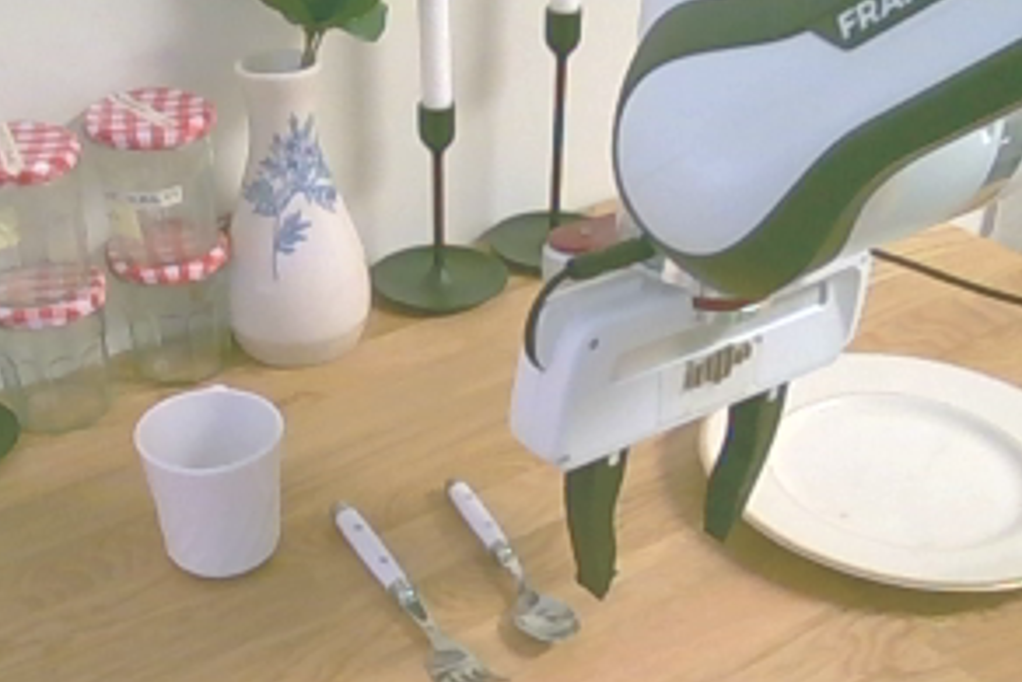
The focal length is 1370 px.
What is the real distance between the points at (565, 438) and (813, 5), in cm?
23.6
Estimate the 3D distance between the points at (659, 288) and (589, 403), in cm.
5.9
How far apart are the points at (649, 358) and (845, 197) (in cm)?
19.7
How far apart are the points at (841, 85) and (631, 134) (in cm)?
7.8
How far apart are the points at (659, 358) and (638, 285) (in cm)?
3.7
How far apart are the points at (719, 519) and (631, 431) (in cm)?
13.2
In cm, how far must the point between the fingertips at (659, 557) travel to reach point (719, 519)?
4.1
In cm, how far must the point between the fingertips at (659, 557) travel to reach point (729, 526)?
4.2
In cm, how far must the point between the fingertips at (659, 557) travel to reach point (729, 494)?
4.9
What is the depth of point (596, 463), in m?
0.637
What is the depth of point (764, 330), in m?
0.648
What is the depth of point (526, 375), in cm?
60.2
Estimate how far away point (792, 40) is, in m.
0.413
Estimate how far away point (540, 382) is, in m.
0.595
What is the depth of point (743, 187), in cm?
43.3
